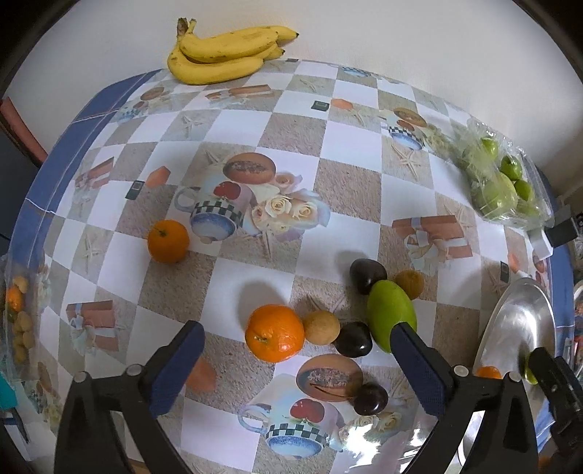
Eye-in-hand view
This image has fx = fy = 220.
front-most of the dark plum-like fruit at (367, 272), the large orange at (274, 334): The large orange.
